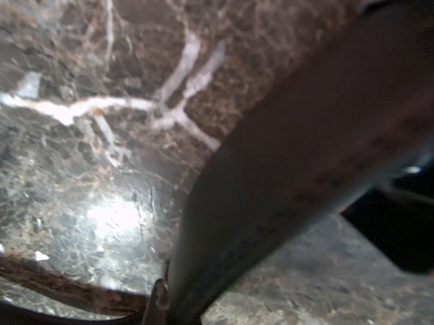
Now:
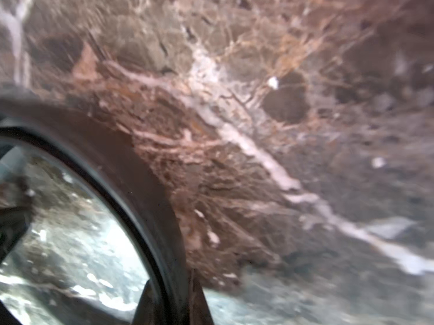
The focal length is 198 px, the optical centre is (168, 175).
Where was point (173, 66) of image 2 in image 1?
out of view
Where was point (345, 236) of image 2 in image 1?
[11, 109]
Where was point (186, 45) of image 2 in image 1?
out of view
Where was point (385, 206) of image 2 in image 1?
[16, 66]
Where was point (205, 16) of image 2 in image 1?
out of view
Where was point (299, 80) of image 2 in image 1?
out of view
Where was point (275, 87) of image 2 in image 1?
out of view
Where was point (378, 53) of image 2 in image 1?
out of view
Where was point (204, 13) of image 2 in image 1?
out of view
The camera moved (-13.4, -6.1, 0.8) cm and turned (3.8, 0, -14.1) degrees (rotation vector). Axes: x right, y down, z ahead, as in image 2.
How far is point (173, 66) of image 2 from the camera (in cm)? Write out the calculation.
Match in image 1: out of view, so can't triangulate
Estimated depth ~ 8.3 cm
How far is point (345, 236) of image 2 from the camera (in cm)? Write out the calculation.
Match in image 1: (11, 109)
Lens distortion: small, but non-square pixels can throw off triangulation
Estimated depth ~ 8.1 cm
